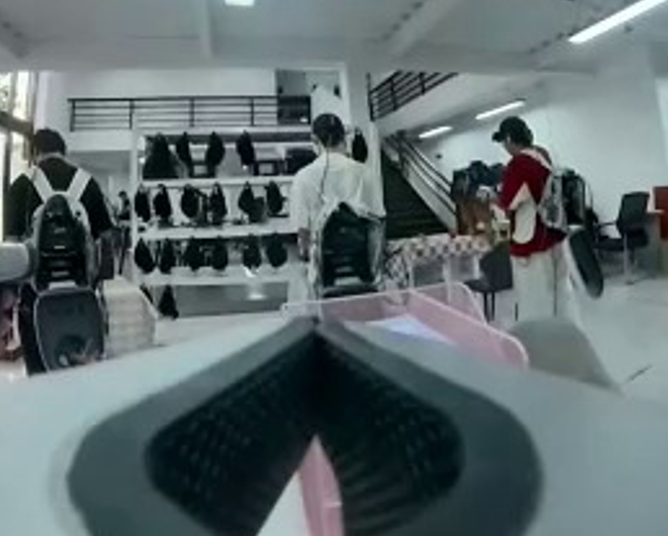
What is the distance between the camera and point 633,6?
210.0 cm

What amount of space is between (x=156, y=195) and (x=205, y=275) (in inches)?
29.48

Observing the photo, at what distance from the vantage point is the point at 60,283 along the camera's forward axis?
5.564 ft

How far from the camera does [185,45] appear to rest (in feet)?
10.466

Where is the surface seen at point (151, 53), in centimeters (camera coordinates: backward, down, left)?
(-312.6, -194.7, 177.8)

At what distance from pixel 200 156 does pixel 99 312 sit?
166.3 centimetres

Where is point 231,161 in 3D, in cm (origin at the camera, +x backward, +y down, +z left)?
(-313.2, -85.4, 86.1)

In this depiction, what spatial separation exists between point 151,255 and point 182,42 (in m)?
2.041

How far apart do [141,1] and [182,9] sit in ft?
1.138

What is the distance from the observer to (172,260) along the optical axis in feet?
9.986

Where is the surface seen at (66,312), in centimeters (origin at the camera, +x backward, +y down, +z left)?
(-171.4, 27.6, 124.8)

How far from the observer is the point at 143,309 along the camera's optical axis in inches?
87.79

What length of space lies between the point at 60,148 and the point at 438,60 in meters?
3.697

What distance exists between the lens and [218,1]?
2.511 m

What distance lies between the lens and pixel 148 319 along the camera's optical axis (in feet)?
7.399

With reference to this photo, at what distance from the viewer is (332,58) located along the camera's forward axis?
349.5 cm

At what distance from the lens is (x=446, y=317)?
23.47 inches
